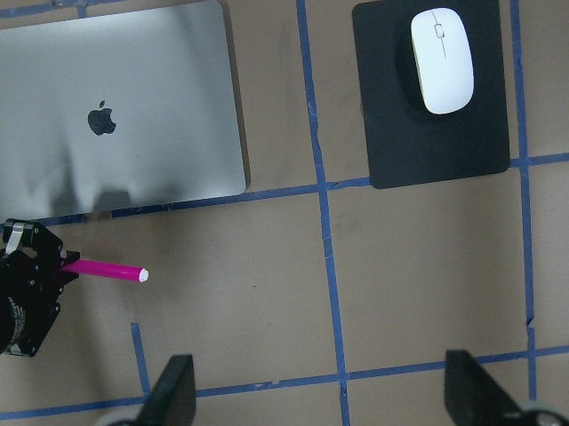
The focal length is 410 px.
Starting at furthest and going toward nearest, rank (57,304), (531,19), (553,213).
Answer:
(553,213), (531,19), (57,304)

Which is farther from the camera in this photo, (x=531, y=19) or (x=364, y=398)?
(x=364, y=398)

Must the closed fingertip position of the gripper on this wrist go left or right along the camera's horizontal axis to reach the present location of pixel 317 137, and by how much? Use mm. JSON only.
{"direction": "right", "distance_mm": 25}

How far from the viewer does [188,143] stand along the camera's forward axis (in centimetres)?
47.5

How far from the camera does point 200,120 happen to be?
1.547 feet

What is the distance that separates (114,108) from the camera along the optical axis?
0.469 metres

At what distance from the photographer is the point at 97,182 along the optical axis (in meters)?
0.480

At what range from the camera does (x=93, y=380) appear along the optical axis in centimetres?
52.0

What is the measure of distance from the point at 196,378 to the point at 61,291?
20.1 centimetres

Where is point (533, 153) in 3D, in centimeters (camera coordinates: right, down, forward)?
(29.0, -6.9, 48.3)

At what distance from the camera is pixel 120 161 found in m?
0.477

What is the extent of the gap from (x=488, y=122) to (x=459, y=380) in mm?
419

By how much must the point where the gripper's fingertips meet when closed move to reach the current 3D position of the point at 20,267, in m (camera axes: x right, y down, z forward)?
(-0.249, -0.009, 0.208)

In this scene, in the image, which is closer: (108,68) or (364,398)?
(108,68)

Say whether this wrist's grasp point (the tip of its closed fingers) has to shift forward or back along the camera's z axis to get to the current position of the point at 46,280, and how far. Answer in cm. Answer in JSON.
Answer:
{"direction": "forward", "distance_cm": 23.5}

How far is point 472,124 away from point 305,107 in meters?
0.194

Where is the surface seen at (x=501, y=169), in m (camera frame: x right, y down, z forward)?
(0.253, -0.051, 0.484)

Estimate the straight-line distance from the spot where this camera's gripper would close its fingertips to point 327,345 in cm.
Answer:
37.3

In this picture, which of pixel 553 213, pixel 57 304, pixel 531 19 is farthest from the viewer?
pixel 553 213

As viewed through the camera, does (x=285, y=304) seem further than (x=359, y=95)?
Yes

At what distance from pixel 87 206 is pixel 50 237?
87mm

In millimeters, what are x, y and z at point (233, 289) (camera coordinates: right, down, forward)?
(-65, 94, 504)

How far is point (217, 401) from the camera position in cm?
52.5

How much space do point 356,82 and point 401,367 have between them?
13.90 inches

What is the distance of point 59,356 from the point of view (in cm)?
51.5

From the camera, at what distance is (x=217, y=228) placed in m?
0.493
